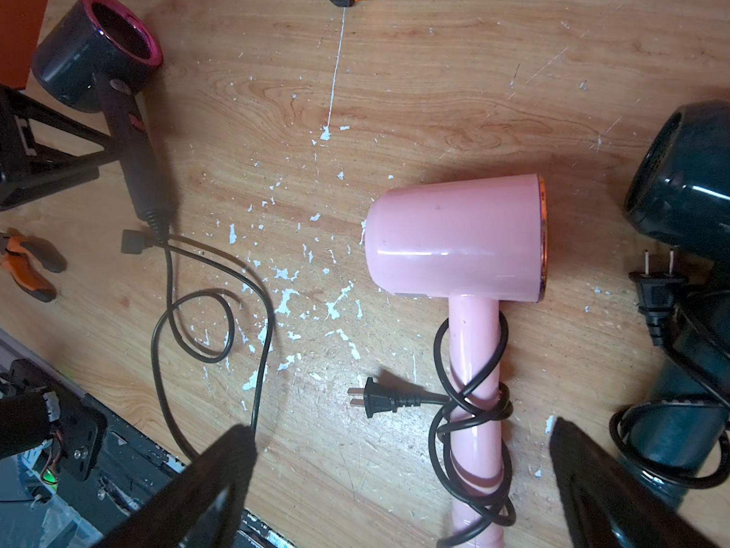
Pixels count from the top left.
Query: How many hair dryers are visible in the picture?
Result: Three hair dryers
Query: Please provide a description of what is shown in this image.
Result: The image shows a pink hair dryer with its cord wrapped around the handle, lying between two dark hair dryers on a scratched wood-patterned surface, with orange-and-black handled tool grips at the left edge.
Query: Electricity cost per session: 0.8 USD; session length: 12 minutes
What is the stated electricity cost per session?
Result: 0.8 USD
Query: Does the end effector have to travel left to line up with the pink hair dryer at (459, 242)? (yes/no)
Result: No.
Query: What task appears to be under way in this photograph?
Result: A gripper appears to be positioned to handle hair dryers on a worn wooden surface.
